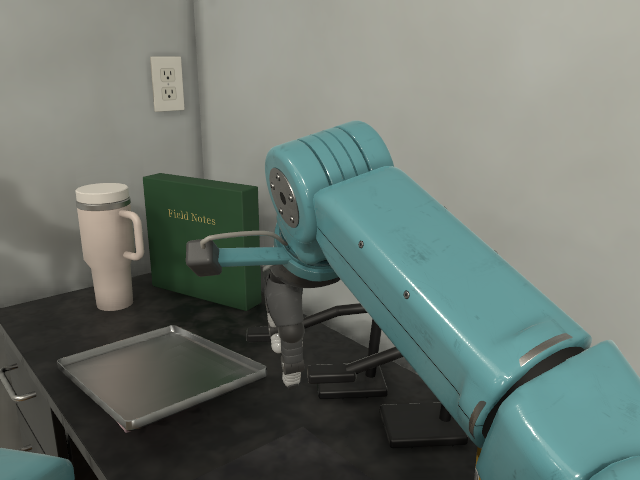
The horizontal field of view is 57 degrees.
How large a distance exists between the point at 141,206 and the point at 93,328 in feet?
1.120

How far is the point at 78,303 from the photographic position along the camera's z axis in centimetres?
115.3

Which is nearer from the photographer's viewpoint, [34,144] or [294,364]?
[294,364]

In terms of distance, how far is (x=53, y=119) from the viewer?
1141 mm

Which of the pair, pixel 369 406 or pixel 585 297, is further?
pixel 369 406

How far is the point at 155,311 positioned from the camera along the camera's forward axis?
3.669 feet

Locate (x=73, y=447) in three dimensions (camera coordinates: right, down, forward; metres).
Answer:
(-0.401, 0.337, 0.953)

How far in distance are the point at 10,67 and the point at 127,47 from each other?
0.227 m

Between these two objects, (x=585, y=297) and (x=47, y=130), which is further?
(x=47, y=130)

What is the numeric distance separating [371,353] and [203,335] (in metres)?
0.326

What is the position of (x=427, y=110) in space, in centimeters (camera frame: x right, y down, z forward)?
(15.2, -18.3, 82.7)

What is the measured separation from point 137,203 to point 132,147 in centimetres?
12.3

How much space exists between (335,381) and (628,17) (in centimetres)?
51.5

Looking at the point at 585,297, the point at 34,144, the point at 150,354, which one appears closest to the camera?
the point at 585,297

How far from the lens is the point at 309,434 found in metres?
0.754

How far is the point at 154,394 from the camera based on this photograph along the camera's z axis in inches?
30.71

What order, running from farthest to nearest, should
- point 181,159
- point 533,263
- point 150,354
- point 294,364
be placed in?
1. point 181,159
2. point 150,354
3. point 533,263
4. point 294,364

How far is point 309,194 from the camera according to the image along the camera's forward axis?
346 millimetres

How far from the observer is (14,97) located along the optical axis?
1.089 m

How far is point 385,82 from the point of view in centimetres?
87.8

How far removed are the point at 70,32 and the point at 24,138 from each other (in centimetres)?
22.1

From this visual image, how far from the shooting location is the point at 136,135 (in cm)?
125.4

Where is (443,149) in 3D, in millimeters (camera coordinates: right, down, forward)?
(172, -126, 818)
